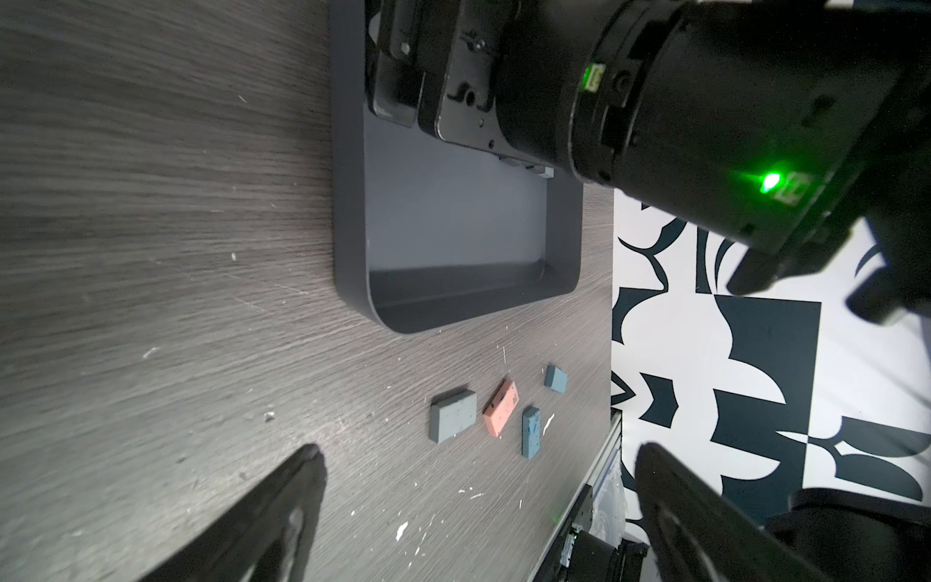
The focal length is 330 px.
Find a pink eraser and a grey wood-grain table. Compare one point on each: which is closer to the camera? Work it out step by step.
Pink eraser: pixel (500, 412), depth ≈ 30.6 cm
Grey wood-grain table: pixel (151, 252), depth ≈ 11.9 cm
Comparison: 11.9 < 30.6
Closer to the camera: grey wood-grain table
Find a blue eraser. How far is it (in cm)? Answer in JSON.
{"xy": [532, 432], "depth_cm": 36.2}
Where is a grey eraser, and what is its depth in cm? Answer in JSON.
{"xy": [454, 416], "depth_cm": 25.0}
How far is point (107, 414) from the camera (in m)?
0.113
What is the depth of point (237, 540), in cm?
6.3
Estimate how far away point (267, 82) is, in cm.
14.5
